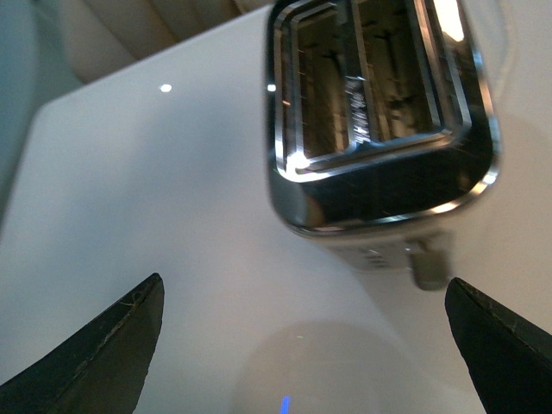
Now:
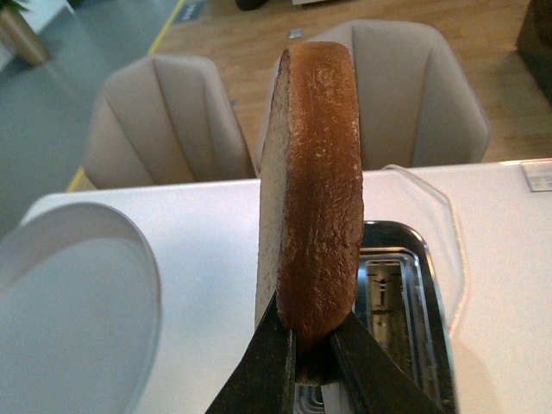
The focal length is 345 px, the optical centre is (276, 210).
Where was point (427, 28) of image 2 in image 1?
out of view
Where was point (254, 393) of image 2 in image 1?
on the gripper
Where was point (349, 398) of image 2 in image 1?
on the gripper
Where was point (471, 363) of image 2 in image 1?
[523, 132]
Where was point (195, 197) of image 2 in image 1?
[179, 58]
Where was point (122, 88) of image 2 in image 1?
out of view
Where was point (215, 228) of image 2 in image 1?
[205, 82]
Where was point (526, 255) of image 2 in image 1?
out of view
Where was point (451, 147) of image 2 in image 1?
out of view
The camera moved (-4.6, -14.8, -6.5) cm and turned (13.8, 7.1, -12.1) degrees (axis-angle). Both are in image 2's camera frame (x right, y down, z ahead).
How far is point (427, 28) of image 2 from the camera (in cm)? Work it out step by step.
Match in image 1: out of view, so can't triangulate
Depth ≈ 70.6 cm
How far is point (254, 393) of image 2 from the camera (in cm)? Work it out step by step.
Match in image 1: it moves with the camera, so can't triangulate
Depth ≈ 5.9 cm
